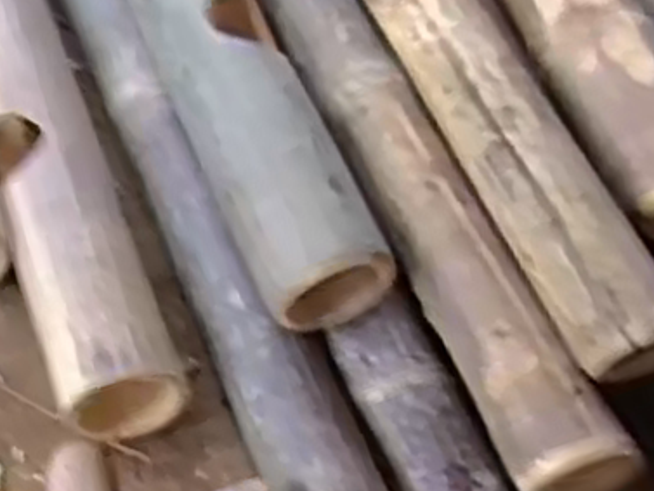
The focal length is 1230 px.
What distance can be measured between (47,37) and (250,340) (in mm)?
293

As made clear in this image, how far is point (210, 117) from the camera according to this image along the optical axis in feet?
2.71

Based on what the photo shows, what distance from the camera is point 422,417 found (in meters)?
0.78

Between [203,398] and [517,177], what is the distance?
239 mm

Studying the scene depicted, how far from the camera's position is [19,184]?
82.5 cm

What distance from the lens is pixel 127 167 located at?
3.017ft

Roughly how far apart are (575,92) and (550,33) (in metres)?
0.05

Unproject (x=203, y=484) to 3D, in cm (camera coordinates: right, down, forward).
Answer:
(-7.9, 15.6, 79.5)

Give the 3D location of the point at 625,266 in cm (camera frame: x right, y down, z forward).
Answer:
(15.7, 1.3, 72.2)

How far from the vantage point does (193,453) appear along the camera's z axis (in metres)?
0.81

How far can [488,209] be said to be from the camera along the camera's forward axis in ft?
2.56

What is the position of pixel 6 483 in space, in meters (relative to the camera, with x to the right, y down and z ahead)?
(-0.207, 0.155, 0.773)

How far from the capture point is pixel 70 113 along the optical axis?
87.8 cm

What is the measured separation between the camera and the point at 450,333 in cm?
76.7

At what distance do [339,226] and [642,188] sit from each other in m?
0.18

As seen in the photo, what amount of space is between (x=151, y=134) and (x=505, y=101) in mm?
248

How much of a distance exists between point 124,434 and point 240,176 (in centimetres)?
18.7

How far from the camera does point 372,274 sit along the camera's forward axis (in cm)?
77.6
